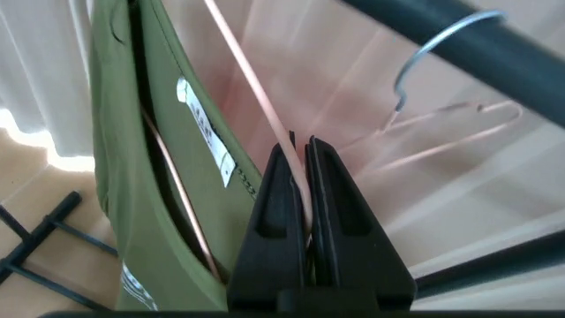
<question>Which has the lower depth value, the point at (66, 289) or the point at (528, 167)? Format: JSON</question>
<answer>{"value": "point at (528, 167)"}</answer>
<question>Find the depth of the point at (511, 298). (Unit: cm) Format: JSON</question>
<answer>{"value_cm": 80.6}</answer>
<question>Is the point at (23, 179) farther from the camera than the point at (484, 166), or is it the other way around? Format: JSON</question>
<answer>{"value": "point at (23, 179)"}</answer>
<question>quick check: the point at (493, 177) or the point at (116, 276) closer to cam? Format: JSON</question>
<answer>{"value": "point at (493, 177)"}</answer>
